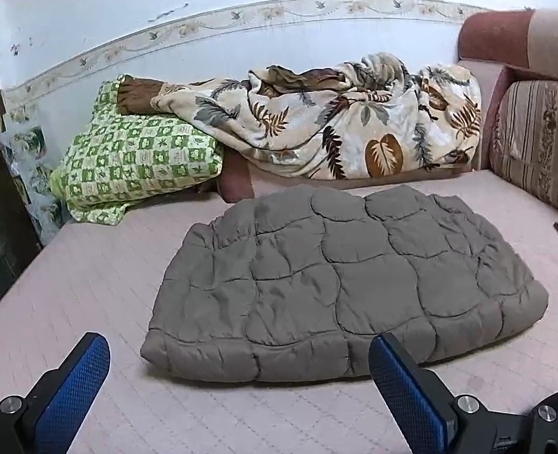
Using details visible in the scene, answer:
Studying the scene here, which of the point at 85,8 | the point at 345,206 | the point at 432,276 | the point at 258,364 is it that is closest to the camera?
the point at 258,364

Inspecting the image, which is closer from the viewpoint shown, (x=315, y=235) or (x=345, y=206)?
(x=315, y=235)

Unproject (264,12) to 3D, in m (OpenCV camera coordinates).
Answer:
(-0.027, -0.753, 0.956)

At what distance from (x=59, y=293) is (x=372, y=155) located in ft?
2.784

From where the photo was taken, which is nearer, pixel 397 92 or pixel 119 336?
pixel 119 336

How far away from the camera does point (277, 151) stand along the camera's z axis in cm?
84.3

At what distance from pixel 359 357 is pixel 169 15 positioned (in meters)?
1.178

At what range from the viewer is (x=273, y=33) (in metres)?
0.990

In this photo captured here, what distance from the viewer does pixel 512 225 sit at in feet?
1.962

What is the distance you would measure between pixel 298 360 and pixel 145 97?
0.905m

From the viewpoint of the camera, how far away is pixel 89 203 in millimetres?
837

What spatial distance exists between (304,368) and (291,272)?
0.120 meters

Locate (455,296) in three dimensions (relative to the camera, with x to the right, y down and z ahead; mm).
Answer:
(208, 78, 331)

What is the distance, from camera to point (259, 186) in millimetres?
899

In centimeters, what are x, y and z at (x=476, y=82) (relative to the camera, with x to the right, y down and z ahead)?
(67.4, -48.7, 86.0)

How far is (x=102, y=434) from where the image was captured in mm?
285

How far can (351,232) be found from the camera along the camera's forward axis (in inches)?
17.18

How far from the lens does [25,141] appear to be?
2.850 ft

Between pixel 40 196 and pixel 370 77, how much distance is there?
4.037 feet

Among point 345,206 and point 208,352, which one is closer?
point 208,352

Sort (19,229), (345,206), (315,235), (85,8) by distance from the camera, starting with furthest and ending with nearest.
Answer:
(19,229) > (85,8) > (345,206) > (315,235)

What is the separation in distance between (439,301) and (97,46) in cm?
129.8

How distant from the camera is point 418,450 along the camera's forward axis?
2.73 inches
